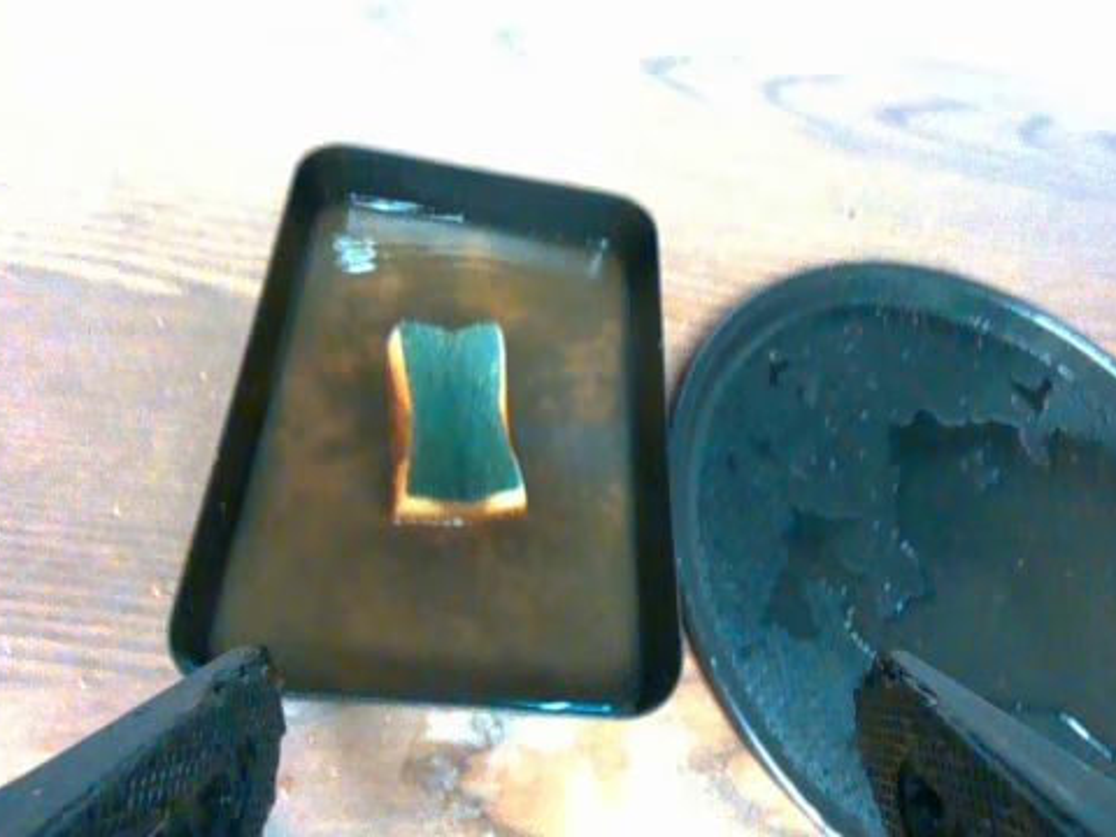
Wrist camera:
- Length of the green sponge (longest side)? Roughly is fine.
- 9 cm.
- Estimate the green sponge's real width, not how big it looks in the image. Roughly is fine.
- 5 cm.
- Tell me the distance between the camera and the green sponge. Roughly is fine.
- 32 cm.
